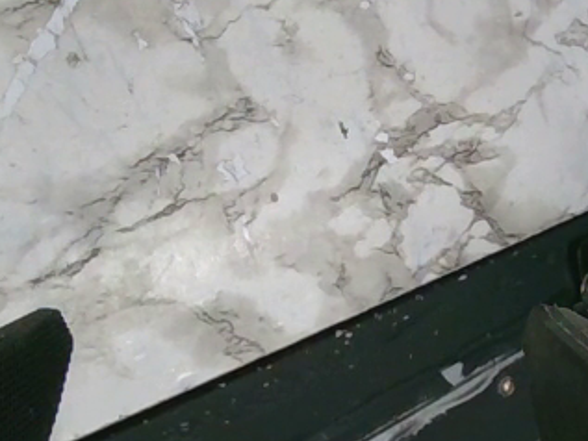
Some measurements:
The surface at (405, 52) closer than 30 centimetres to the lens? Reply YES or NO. NO
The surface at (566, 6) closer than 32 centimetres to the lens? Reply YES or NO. NO
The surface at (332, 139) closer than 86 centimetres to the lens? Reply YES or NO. YES
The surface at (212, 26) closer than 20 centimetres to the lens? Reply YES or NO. NO
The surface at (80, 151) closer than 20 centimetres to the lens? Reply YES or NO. NO
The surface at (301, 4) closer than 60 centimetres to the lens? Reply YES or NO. YES
